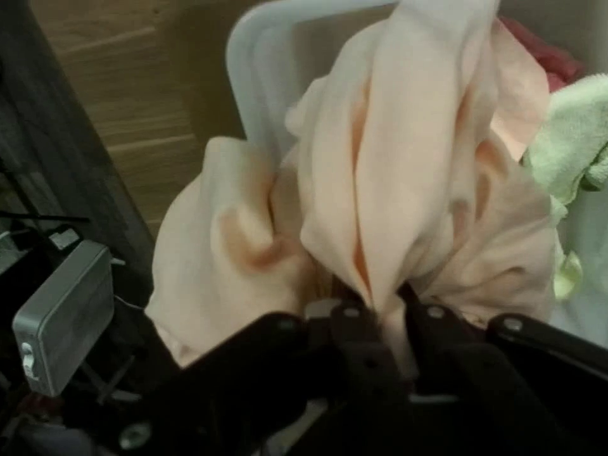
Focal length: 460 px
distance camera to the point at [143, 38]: 69 centimetres
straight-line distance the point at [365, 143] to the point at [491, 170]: 5 centimetres
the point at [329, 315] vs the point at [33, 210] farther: The point at [33, 210]
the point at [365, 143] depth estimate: 13 centimetres
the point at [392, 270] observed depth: 13 centimetres
